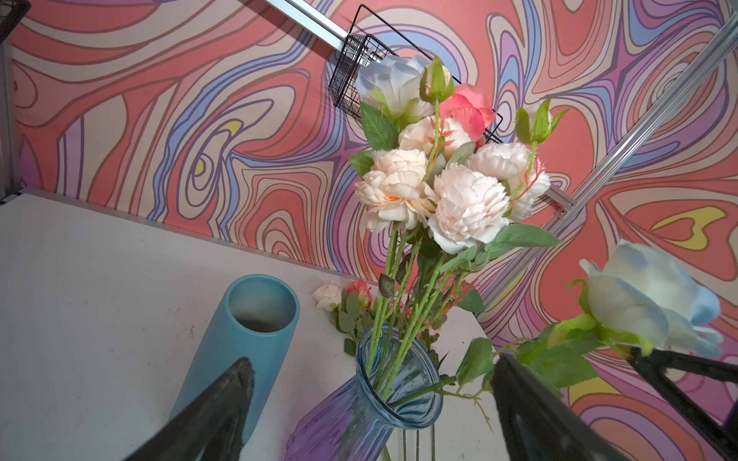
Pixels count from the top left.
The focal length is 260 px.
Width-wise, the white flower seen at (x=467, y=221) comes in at 4.7 centimetres.
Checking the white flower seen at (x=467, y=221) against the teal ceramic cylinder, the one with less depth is the white flower.
